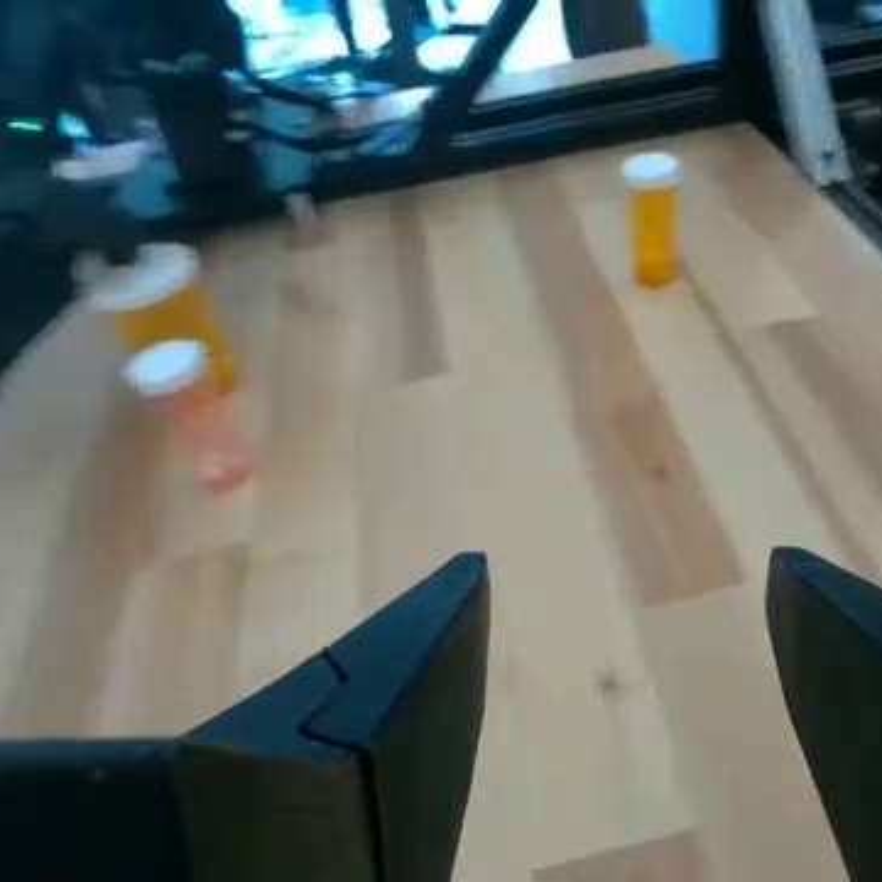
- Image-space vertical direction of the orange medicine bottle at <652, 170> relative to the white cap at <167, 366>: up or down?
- up
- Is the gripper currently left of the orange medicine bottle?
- yes
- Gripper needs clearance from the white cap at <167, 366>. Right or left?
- right
